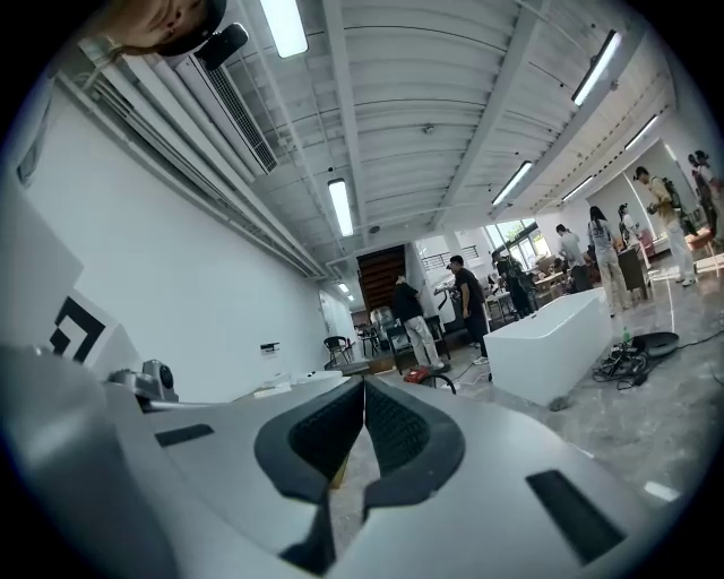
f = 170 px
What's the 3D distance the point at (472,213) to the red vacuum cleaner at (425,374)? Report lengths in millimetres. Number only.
4027
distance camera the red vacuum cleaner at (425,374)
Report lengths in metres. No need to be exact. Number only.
1.54
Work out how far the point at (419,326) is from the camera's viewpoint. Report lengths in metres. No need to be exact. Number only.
2.36
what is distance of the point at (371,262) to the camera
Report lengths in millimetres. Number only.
4507
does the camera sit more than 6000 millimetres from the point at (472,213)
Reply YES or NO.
NO
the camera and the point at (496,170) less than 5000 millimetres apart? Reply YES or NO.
YES
